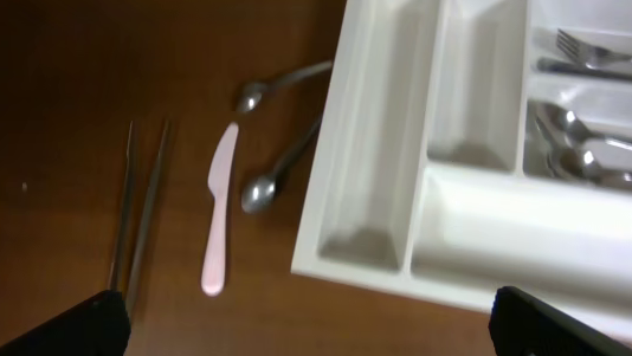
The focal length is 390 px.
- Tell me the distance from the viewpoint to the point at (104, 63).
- 451 millimetres
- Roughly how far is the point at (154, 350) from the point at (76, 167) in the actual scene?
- 215 millimetres
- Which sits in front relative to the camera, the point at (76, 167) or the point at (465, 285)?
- the point at (465, 285)
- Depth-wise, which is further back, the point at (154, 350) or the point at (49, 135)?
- the point at (49, 135)
